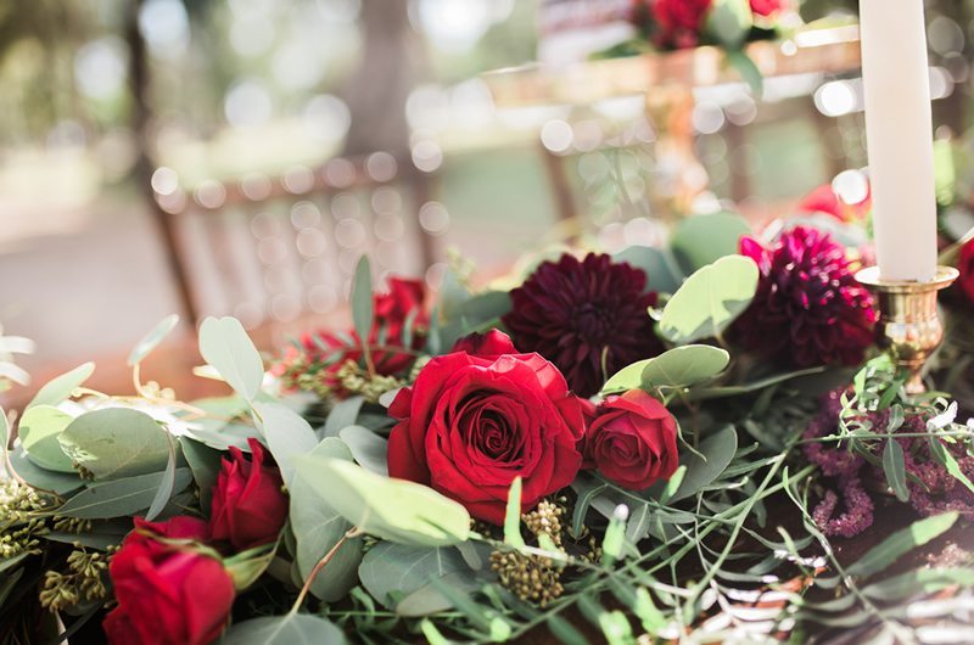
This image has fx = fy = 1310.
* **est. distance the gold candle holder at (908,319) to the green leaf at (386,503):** 27.3 cm
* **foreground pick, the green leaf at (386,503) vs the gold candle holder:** the green leaf
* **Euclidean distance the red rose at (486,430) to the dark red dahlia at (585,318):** 9.8 cm
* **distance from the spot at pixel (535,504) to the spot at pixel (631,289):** 12.8 cm
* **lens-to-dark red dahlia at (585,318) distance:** 62.7 cm
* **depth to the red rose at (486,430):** 55.4 cm
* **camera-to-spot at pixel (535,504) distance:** 56.6 cm
